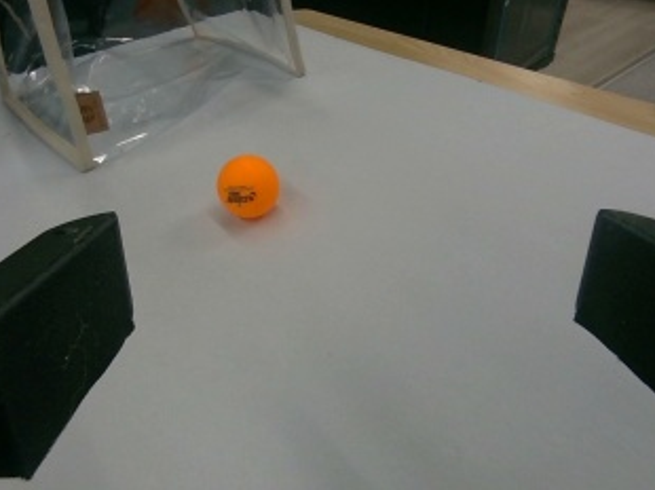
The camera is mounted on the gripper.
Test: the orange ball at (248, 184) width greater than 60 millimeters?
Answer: No
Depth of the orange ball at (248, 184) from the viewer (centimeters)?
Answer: Roughly 27.9 centimeters.
